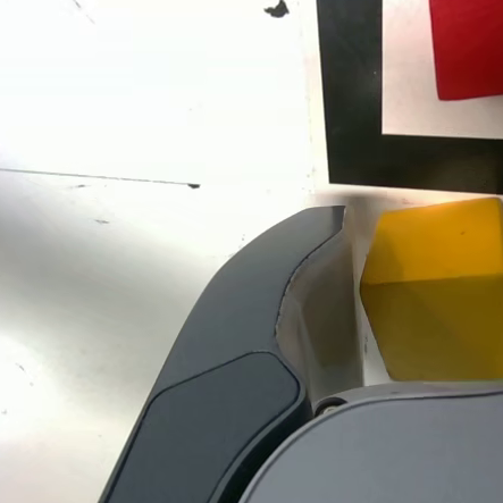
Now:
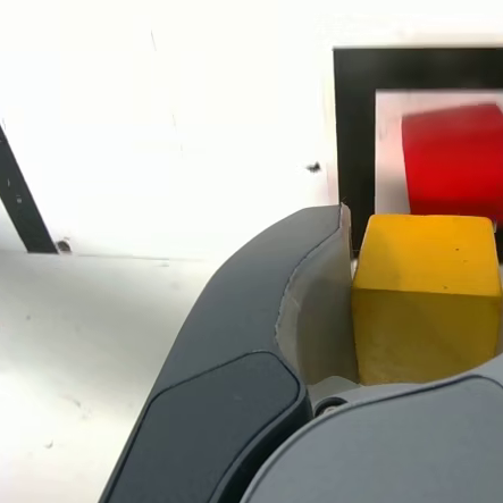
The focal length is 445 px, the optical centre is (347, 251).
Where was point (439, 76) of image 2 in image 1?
out of view
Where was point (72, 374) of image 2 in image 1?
[5, 330]
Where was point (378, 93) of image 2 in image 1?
out of view
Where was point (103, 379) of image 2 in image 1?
[42, 340]
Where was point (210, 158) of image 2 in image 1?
[116, 0]
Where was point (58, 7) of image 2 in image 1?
out of view
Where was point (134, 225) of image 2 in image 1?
[32, 122]
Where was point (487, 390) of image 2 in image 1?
on the gripper
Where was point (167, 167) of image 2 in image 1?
[56, 19]
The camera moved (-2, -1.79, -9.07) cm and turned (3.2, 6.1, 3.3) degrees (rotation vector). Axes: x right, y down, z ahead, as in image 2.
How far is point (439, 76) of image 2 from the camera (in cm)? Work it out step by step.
Same point in image 1: out of view, so can't triangulate
Depth ≈ 18.8 cm
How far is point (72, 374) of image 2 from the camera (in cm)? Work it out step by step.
Same point in image 1: (5, 330)
Lens distortion: small
Without the rotation = (5, 330) rotated by (-3.2, -6.1, -3.3) degrees = (-76, 388)
Disparity in x = -76 - 72 = -148 px
Pixels from centre = -76 - 347 = -423 px
Depth = (focal length × move right - pixels from centre × move ahead) / disparity = (445 × (-2) - (-423) × (-9.07)) / (-148) = (-890 - 3836.61) / (-148) = -4726.61 / (-148) = 31.9 cm
